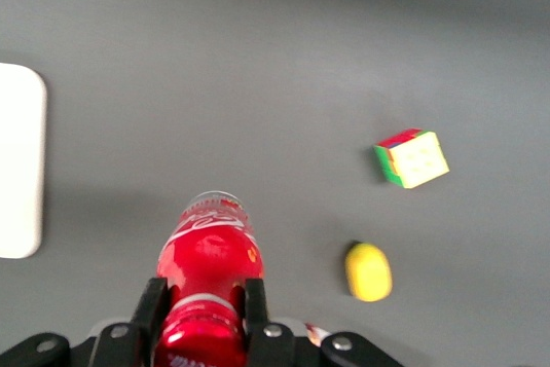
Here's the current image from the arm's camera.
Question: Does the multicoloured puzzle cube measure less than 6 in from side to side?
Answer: yes

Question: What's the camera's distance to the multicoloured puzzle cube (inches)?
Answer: 19.4

